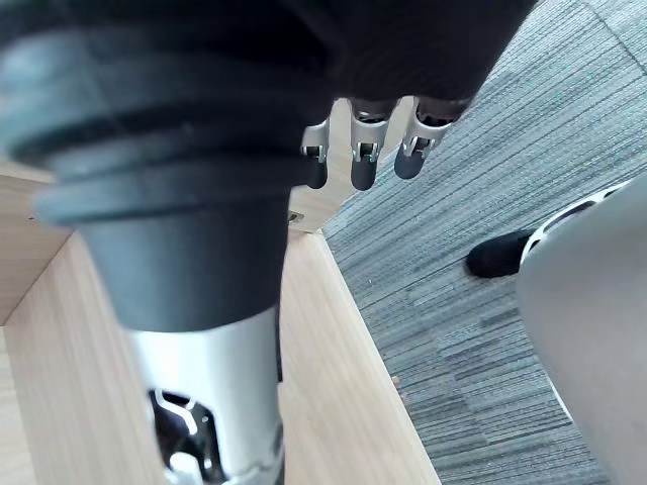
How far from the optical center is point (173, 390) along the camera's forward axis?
6.2 centimetres

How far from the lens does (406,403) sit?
620mm

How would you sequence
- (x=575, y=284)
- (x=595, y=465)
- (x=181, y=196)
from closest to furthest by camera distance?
1. (x=181, y=196)
2. (x=575, y=284)
3. (x=595, y=465)

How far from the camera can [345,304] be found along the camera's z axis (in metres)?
0.650

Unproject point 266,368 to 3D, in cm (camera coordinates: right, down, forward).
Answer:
(-1.1, 2.6, 6.9)

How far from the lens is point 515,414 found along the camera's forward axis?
52.4 cm

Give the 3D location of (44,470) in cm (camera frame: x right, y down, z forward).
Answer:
(-37.6, 30.0, 40.7)

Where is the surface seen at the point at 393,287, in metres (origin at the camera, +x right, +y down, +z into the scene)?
(0.166, 0.069, 0.639)

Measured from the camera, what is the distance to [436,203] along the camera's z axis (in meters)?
0.598

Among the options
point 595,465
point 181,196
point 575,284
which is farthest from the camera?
point 595,465

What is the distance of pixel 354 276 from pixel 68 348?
510 mm

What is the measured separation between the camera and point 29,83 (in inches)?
1.68

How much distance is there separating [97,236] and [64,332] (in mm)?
456

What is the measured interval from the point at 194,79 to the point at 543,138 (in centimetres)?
63.8

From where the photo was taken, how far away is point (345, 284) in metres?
0.690

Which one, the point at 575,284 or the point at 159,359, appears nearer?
the point at 159,359

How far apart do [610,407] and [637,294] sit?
4.6 cm

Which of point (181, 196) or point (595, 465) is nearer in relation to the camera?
point (181, 196)

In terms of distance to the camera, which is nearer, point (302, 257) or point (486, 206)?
point (486, 206)

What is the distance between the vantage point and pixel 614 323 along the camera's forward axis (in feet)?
0.350

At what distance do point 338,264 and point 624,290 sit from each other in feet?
1.984

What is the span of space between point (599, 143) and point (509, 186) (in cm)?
13.7

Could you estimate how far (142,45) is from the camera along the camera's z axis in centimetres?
4.2
